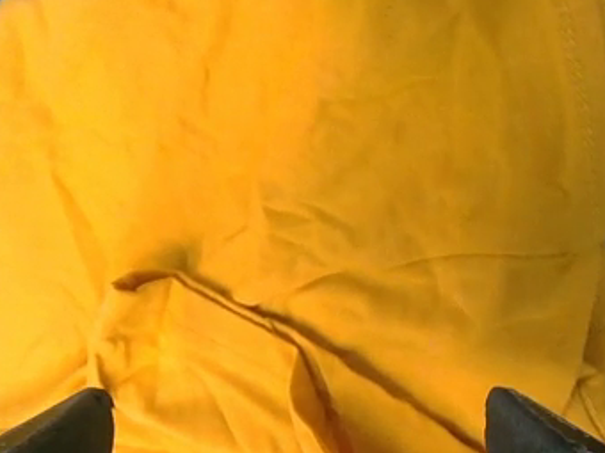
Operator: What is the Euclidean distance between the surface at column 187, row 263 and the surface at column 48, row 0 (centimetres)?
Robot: 8.9 centimetres.
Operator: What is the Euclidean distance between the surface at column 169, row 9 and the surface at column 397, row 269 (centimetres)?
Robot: 9.7 centimetres.
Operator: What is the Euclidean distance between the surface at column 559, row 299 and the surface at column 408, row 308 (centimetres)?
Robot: 4.0 centimetres.
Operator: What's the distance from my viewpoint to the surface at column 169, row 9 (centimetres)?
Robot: 20.4 centimetres.
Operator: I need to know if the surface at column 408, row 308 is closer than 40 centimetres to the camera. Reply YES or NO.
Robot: YES.
